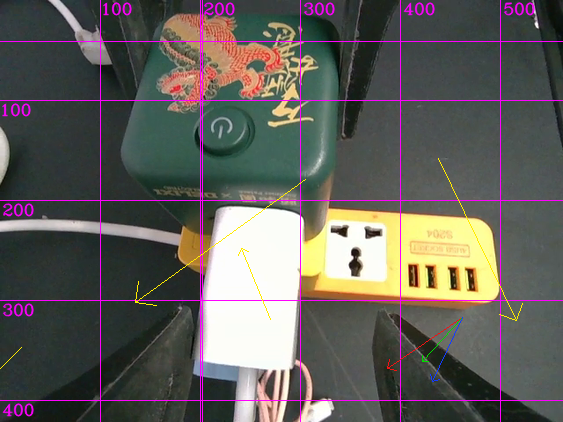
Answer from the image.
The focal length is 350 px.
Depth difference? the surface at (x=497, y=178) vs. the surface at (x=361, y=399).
Roughly 0.044 meters.
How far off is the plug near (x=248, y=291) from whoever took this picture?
The depth is 0.089 meters.
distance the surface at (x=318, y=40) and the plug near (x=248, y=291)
That's roughly 0.072 meters.
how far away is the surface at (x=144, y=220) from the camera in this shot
Somewhere near 0.237 meters.
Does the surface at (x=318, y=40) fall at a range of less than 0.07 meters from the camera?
No.
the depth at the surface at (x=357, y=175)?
The camera is 0.244 meters from the surface at (x=357, y=175).
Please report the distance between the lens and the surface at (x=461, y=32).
Looks like 0.286 meters.
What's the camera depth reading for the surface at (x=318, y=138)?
0.086 meters.
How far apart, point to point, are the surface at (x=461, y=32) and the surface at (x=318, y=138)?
Somewhere around 0.279 meters.
